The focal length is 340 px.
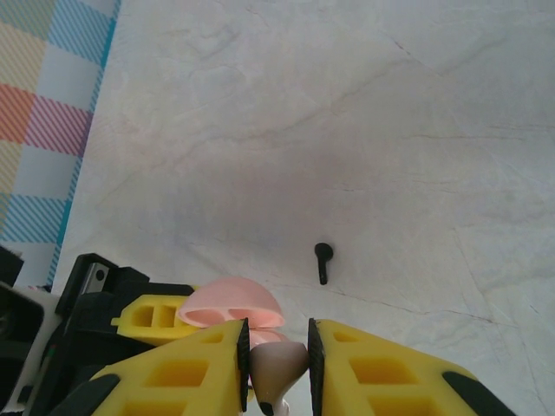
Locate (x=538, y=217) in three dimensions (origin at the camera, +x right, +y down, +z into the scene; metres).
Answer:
(0.151, 0.005, 0.192)

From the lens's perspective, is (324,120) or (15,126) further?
(15,126)

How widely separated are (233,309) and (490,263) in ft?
0.532

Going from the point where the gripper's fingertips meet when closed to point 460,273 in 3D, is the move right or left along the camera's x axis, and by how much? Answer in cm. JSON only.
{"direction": "right", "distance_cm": 11.7}

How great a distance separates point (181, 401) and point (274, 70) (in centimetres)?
32.5

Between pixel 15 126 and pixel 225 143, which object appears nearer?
pixel 225 143

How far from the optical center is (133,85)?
511 mm

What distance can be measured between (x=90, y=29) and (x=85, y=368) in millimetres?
646

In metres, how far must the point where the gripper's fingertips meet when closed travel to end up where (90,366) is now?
0.108

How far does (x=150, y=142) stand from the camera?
18.11 inches

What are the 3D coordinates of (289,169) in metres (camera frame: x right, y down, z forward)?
(0.014, -0.036, 0.308)

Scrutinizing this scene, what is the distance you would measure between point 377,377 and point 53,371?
14.9 cm

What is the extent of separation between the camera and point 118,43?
0.561 m

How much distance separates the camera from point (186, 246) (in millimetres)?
387

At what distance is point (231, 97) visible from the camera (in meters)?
0.367

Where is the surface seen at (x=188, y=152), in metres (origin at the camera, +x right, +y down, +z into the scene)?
(-0.101, -0.067, 0.404)

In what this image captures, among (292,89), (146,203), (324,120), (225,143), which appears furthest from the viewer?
(146,203)

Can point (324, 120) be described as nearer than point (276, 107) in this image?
Yes

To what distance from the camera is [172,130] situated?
1.417ft

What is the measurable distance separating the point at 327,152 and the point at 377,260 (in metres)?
0.098

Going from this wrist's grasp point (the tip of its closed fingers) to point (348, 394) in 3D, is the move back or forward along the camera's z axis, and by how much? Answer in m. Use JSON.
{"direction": "back", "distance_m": 0.037}

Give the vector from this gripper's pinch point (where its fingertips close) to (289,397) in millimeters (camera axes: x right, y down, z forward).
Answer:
(12, 121, 187)

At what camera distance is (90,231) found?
54.2cm

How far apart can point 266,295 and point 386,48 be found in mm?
221

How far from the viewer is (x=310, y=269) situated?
0.282 metres

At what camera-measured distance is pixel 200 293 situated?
0.143 m

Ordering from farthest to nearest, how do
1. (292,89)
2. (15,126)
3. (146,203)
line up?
1. (15,126)
2. (146,203)
3. (292,89)
